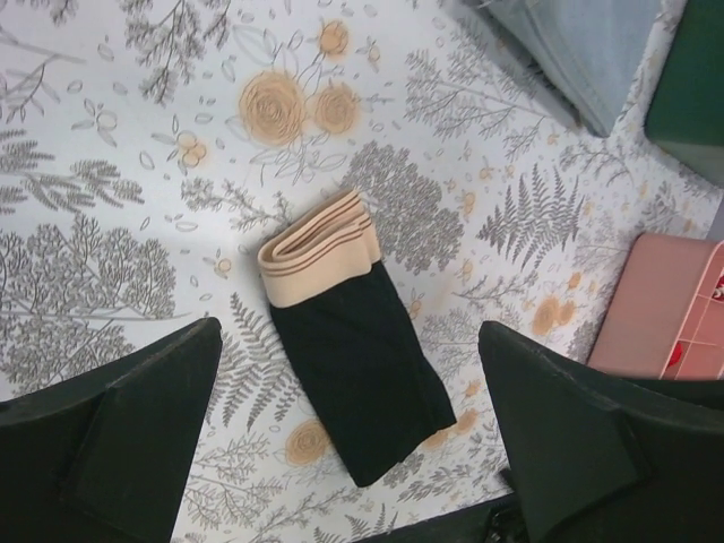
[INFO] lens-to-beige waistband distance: 26.0 cm
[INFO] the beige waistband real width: 4.5 cm
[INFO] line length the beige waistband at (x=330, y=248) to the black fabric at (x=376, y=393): 13.3 cm
